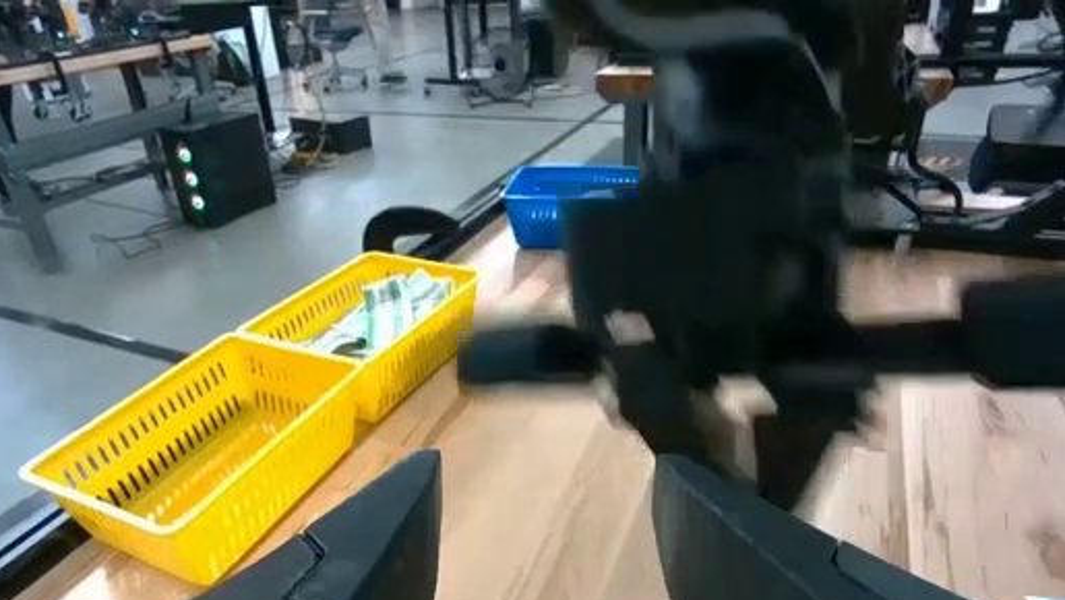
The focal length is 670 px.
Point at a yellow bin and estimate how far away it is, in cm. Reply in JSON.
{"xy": [185, 472], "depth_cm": 41.5}
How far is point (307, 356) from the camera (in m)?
0.42
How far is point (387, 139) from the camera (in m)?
4.82
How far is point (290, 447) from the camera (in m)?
0.36
